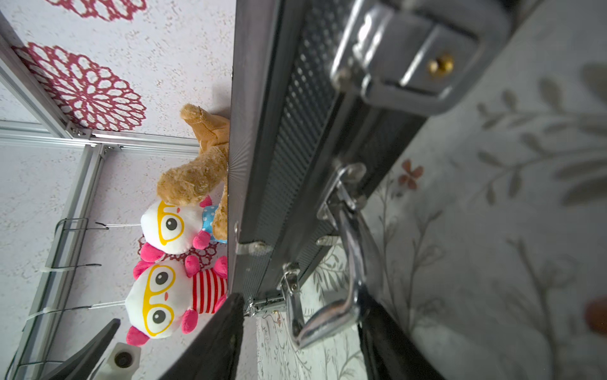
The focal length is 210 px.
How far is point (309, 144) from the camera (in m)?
0.072
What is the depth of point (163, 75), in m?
0.424
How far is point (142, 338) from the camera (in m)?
0.382
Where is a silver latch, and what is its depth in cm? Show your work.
Position in the image: (416, 53)
Endpoints: (335, 57), (493, 57)
Apparent size = 493 - 335 = 158 px
Physical size ≈ 3.9 cm
Distance = focal length · physical size / apparent size = 210 · 3.9 / 158 = 5.2 cm
